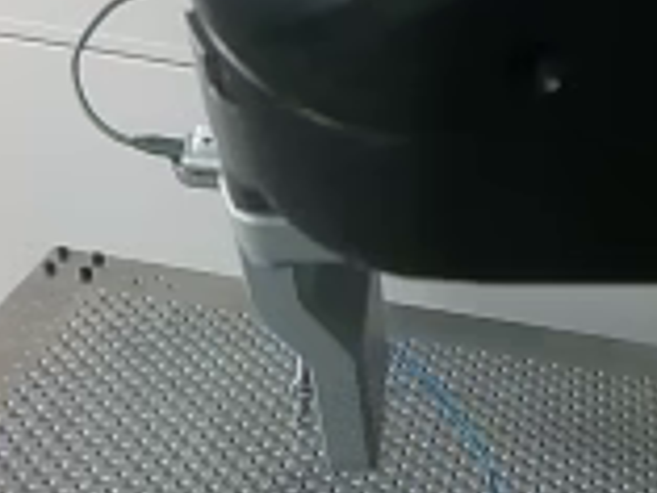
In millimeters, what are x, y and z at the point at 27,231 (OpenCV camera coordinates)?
(-376, -15, 1694)

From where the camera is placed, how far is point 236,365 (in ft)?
3.293

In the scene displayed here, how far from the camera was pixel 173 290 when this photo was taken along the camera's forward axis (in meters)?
1.106

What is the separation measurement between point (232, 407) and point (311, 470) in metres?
0.096

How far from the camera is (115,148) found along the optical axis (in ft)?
5.292

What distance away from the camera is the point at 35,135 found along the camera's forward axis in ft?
5.355

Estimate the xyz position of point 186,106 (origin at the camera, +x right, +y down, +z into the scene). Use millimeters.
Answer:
(-165, -164, 1575)

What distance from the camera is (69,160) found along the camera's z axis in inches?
64.43

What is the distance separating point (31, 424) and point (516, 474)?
0.339 meters

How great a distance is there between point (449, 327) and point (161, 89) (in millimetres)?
622

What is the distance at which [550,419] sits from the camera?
0.962 metres

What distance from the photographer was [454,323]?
109.2cm

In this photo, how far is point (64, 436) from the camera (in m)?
0.902

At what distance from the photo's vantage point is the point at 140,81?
62.01 inches

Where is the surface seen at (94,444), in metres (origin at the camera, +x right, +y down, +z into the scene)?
(-0.159, 0.137, 0.894)
